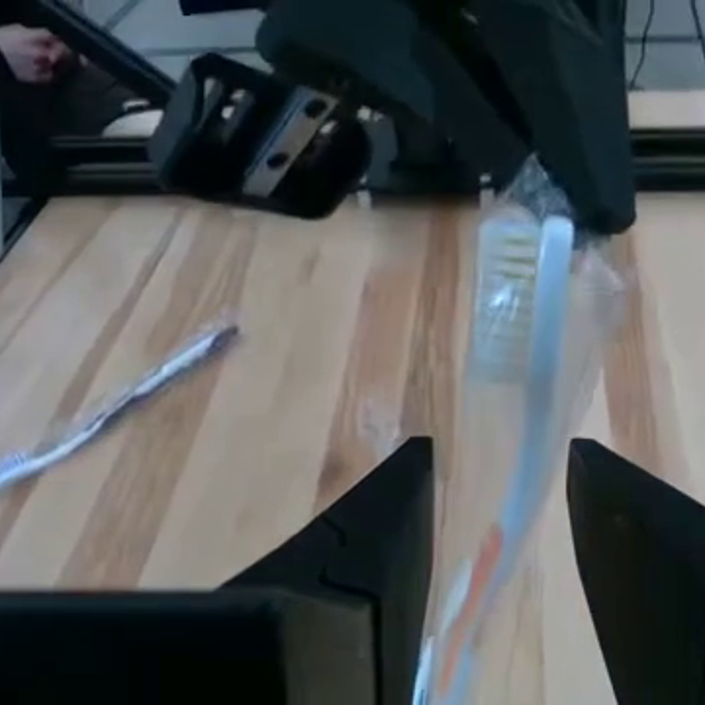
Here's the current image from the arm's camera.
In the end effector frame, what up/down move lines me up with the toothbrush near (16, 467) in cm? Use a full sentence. According to the wrist camera, the toothbrush near (16, 467) sits relative to the claw's center line at 14.7cm down.
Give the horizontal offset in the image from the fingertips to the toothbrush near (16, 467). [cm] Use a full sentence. The left/right gap between the gripper fingers and the toothbrush near (16, 467) measures 27.4cm to the left.
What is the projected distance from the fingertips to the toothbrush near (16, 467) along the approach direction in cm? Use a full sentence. Moving straight along its axis, the tool tip reaches the level of the toothbrush near (16, 467) after 24.4cm.
